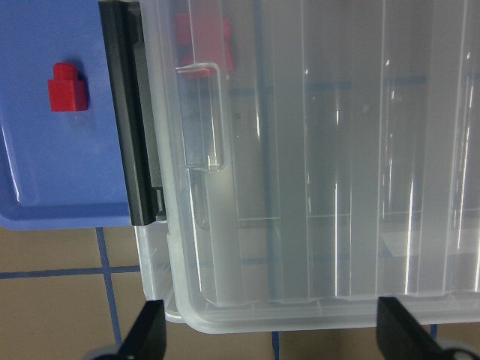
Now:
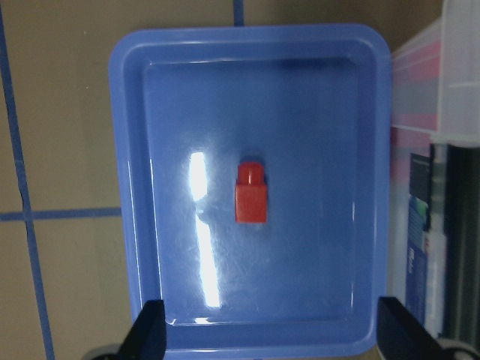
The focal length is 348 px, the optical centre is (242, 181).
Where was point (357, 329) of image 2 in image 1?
hidden
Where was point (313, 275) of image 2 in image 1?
hidden
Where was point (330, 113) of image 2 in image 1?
hidden
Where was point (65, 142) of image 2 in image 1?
out of view
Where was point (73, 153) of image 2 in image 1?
out of view
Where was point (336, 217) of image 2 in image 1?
hidden
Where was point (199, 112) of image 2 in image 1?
[21, 21]
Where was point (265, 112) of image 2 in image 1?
[75, 19]
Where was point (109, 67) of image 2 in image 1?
out of view
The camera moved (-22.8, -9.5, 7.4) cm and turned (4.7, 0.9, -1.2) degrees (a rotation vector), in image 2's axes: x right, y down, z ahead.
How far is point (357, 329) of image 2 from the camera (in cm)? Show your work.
Match in image 1: hidden, so can't triangulate
Estimated depth ~ 37.0 cm
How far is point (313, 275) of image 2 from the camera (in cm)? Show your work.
Match in image 1: hidden, so can't triangulate
Estimated depth ~ 38.6 cm
